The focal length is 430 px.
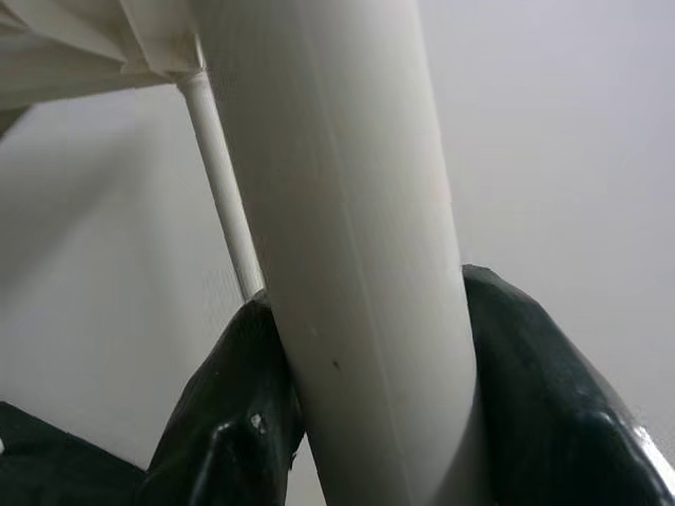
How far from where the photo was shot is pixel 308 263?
0.061 meters

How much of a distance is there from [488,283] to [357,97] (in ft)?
0.121

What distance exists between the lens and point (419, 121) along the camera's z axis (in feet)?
0.197

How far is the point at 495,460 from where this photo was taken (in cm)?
6.5

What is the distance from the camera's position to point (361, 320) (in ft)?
0.197

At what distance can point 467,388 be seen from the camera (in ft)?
0.212

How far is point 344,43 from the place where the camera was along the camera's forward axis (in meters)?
0.056

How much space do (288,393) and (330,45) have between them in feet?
0.172

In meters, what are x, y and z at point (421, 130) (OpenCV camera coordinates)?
(0.012, -0.017, 0.060)

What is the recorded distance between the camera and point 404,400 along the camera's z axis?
0.203ft

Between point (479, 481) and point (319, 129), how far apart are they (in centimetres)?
5.8

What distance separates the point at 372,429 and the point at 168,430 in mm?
30

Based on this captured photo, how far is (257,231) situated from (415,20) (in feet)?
0.124

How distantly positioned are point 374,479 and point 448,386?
0.019 metres

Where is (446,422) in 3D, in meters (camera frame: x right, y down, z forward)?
(0.016, 0.026, 0.063)

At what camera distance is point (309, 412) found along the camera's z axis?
69mm

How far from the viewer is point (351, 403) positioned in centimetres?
6.4

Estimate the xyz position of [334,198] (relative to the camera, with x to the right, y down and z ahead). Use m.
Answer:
(0.000, -0.007, 0.058)
